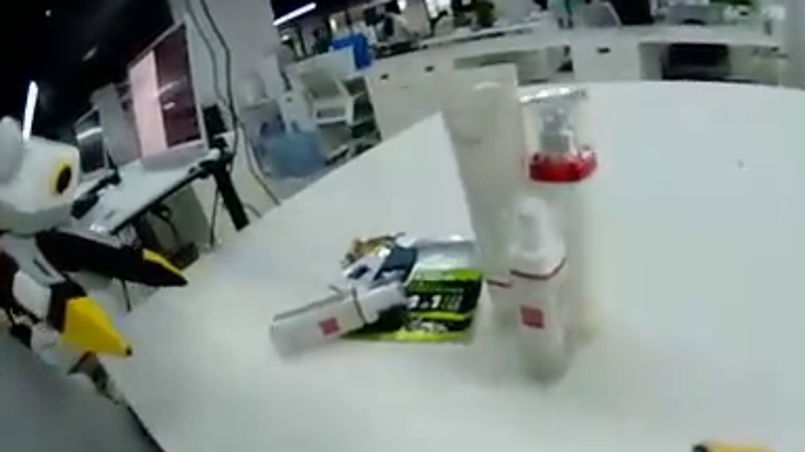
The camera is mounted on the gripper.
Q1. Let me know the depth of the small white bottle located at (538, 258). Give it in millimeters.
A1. Around 231mm.

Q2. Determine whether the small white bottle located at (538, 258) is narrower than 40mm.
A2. Yes.

